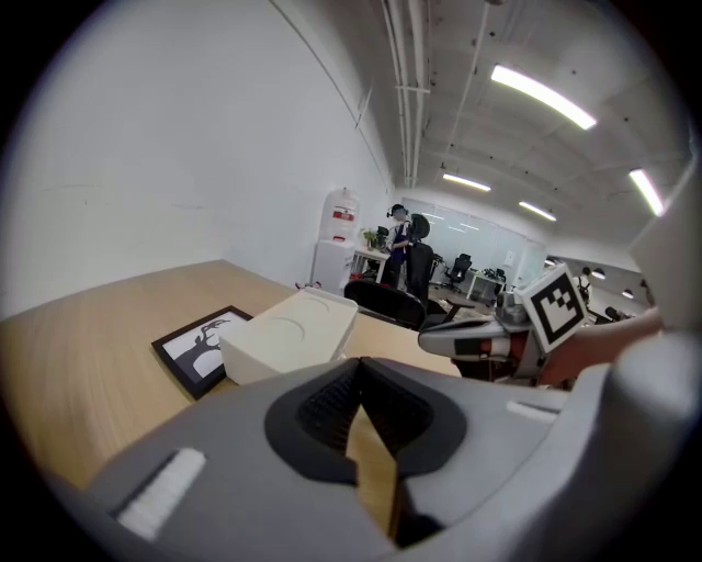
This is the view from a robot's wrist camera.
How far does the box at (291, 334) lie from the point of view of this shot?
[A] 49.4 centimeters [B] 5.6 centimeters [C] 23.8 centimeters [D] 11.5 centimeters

[C] 23.8 centimeters

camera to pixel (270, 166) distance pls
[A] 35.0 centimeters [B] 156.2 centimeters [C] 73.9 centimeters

[C] 73.9 centimeters

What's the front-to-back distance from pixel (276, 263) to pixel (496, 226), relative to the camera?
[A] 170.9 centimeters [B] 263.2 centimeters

[B] 263.2 centimeters

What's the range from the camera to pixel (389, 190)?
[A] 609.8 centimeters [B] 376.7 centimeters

[B] 376.7 centimeters

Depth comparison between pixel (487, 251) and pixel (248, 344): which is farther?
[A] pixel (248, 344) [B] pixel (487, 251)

[B] pixel (487, 251)

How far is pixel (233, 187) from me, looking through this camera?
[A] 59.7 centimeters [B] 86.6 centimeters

[A] 59.7 centimeters

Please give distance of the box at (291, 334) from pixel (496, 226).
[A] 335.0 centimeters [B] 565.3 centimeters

[B] 565.3 centimeters

